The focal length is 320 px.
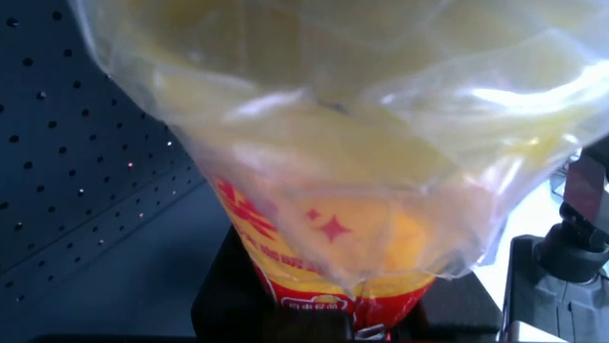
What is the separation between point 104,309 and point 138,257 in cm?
5.8

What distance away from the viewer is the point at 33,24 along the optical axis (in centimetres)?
20.6

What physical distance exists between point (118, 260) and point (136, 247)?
0.021 m

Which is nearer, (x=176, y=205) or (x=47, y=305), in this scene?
(x=47, y=305)

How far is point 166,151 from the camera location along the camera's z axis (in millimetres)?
364

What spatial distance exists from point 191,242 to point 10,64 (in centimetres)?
23.2

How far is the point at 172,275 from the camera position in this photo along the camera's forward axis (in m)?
0.339

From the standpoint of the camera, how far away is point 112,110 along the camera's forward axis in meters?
0.283

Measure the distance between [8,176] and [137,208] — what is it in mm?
134

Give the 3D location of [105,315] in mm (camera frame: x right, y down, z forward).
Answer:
(-187, 135, 295)

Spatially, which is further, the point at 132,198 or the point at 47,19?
the point at 132,198

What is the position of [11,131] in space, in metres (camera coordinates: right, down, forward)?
(-0.206, -0.028, 0.221)

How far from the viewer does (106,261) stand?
12.96 inches

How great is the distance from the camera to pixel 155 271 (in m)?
0.335

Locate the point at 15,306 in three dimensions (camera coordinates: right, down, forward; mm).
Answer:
(-256, 119, 277)

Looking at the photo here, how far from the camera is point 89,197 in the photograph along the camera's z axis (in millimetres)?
301

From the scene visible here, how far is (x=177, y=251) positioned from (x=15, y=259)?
0.453 ft

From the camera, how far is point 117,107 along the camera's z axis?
0.287m

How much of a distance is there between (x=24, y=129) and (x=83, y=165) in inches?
2.34

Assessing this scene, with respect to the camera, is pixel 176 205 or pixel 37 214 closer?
pixel 37 214

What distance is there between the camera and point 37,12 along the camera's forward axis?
205 millimetres
